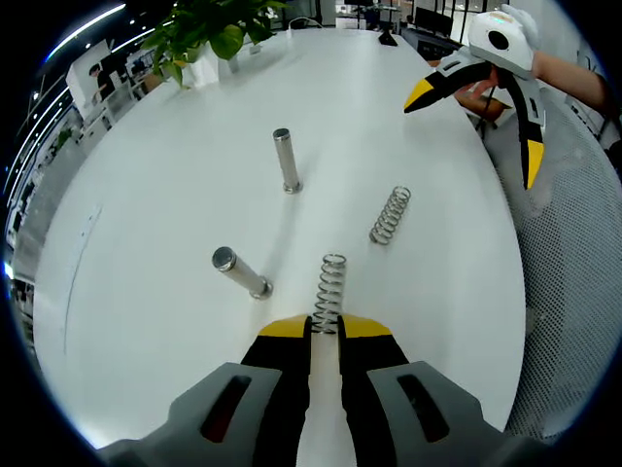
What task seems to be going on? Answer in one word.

Grasping

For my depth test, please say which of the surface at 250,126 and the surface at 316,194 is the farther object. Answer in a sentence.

Between the surface at 250,126 and the surface at 316,194, the one lying at greater depth is the surface at 250,126.

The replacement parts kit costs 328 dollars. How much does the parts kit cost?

328 dollars

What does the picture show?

Two metal springs and two metal pins stand or lie on a white table, with a gripper in front, another gripper at the upper right and a green plant at the back.

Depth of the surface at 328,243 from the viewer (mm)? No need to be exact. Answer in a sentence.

The surface at 328,243 has a depth from the camera of 151 millimeters.

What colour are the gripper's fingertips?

Yellow

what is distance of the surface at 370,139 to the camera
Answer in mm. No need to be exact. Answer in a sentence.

The camera is separated from the surface at 370,139 by 210 millimeters.

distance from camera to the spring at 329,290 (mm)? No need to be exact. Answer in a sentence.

In this image, the depth of the spring at 329,290 is roughly 133 millimeters.

